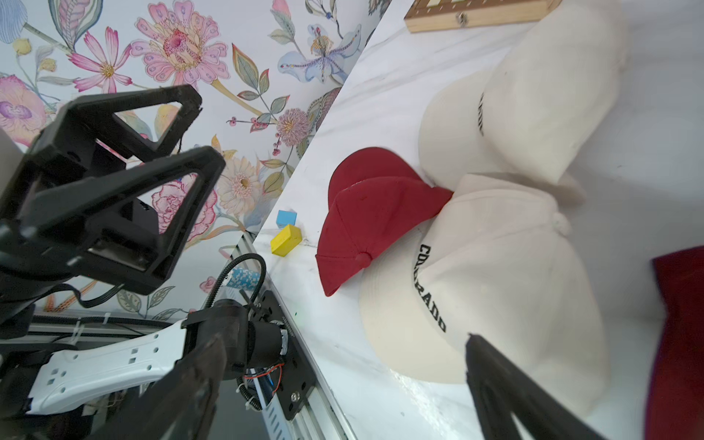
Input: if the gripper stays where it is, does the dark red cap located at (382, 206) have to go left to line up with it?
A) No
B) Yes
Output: B)
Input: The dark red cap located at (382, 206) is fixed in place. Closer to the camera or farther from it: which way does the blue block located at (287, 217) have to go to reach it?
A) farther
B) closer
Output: B)
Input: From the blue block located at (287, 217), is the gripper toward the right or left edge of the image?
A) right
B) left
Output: A)
